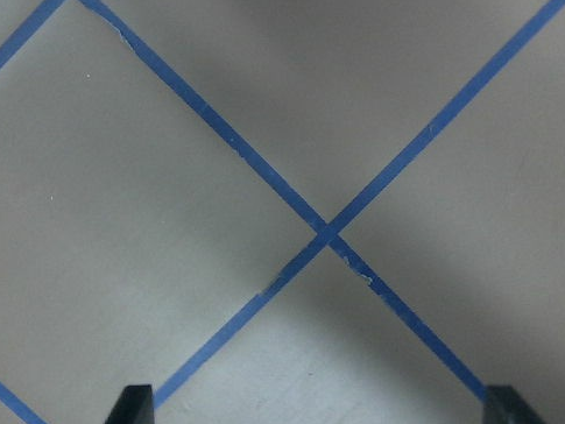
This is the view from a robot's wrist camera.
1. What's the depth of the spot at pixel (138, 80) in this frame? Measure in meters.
about 0.36 m
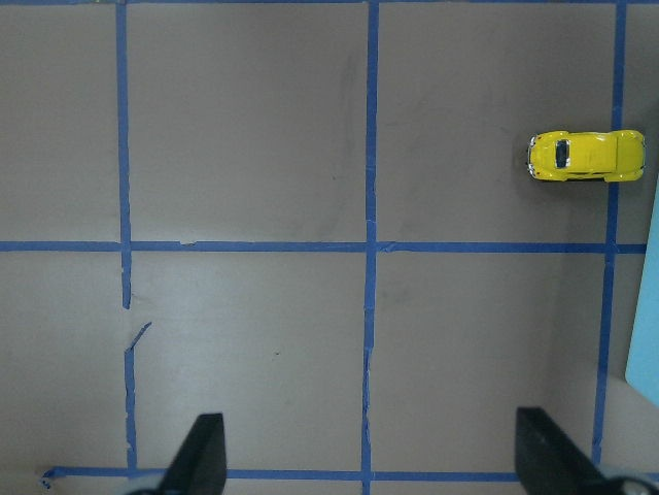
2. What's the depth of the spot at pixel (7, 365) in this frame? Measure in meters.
about 0.49 m
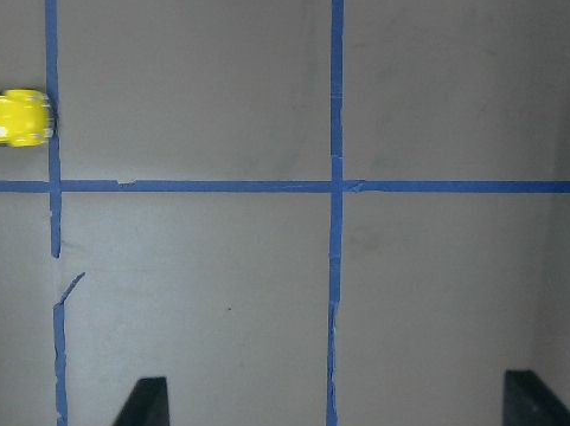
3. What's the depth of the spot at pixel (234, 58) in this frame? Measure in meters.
about 0.46 m
